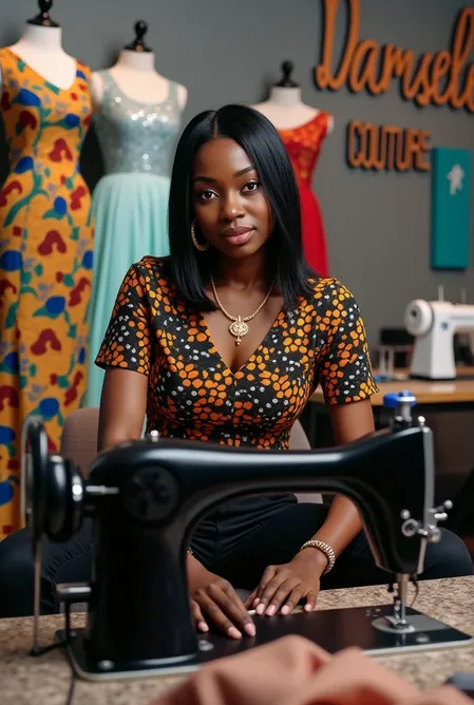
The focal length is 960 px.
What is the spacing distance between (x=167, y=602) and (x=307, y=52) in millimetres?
3588

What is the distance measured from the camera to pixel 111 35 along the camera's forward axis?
3.77 meters

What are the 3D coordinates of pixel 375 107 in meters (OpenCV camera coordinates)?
(0.62, -1.11, 4.34)

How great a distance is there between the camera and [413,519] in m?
1.08

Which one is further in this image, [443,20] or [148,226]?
[443,20]

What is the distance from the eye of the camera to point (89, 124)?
11.3 feet

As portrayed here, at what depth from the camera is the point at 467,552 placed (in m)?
1.50

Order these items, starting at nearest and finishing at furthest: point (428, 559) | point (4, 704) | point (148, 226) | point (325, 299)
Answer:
1. point (4, 704)
2. point (428, 559)
3. point (325, 299)
4. point (148, 226)

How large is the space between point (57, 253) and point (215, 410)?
5.74ft

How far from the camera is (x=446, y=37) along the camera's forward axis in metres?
4.49

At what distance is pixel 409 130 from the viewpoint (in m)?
4.40

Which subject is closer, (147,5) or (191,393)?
(191,393)

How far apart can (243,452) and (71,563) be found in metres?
0.56

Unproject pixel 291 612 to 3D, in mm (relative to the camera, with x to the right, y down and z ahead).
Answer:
(66, 312, 1156)

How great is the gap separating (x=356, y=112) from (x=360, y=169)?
25cm

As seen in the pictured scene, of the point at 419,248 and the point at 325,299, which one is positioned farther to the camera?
the point at 419,248

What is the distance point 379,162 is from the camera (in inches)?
171

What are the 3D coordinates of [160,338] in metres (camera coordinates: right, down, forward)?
(-0.13, -0.02, 1.69)

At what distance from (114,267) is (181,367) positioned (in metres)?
1.77

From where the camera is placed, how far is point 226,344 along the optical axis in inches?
68.6

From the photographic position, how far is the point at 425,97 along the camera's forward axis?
4.43m

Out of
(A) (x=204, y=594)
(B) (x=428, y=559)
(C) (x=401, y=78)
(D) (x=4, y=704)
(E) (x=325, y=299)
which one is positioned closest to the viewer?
(D) (x=4, y=704)

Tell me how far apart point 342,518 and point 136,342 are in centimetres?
47
